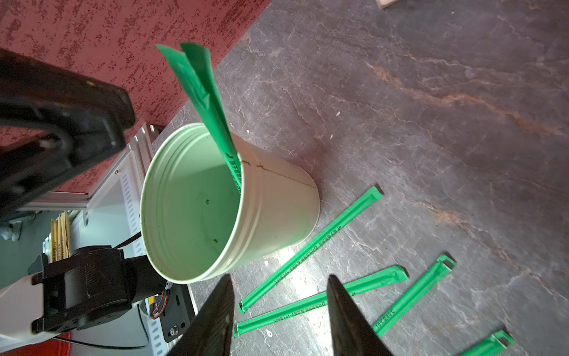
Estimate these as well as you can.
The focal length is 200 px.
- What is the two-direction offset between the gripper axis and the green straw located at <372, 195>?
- 10.1cm right, 3.2cm down
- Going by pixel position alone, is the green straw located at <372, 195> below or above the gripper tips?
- above
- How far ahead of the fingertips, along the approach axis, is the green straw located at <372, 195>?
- about 12.8cm
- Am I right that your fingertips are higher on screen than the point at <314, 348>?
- yes
